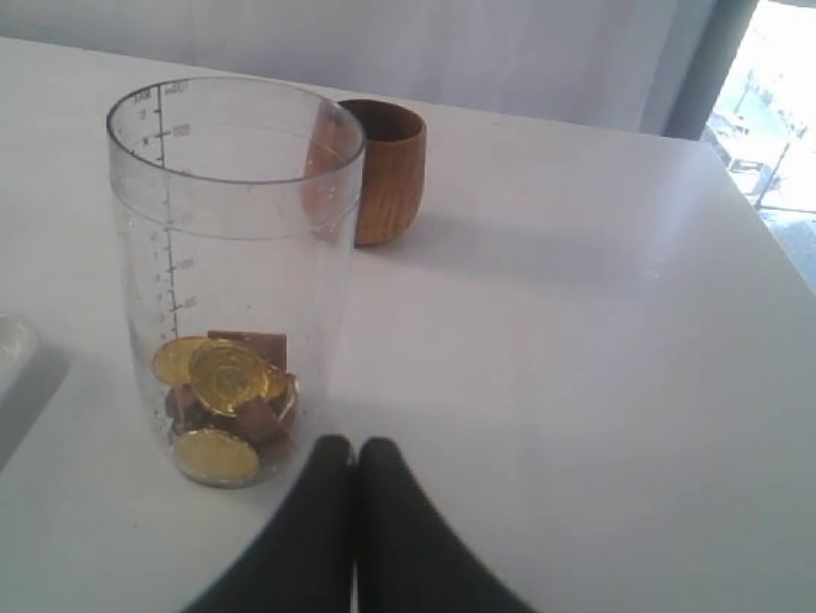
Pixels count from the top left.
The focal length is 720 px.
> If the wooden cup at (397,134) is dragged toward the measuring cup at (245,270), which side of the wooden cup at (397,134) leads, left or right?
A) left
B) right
A
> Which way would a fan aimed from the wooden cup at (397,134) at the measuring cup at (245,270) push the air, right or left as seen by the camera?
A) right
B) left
B
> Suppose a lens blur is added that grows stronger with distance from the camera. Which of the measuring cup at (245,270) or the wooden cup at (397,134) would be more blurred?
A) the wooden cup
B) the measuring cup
A
